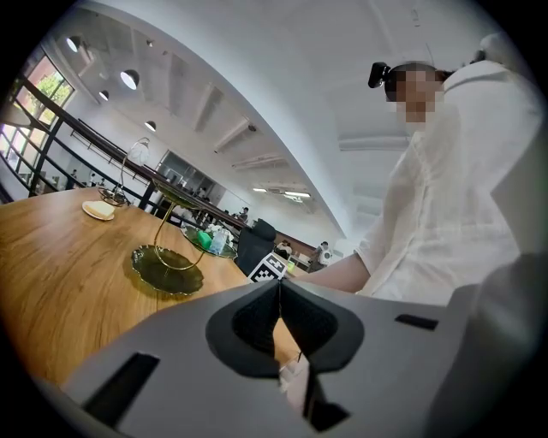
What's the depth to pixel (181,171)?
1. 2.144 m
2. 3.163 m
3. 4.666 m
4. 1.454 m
3.

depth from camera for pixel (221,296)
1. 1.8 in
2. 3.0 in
2.

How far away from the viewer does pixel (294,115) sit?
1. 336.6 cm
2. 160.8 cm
2.

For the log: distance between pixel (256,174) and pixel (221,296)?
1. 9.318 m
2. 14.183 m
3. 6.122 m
3.

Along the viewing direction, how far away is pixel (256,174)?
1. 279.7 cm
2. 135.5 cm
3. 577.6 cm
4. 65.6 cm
3.

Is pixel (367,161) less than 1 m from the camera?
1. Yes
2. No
2.

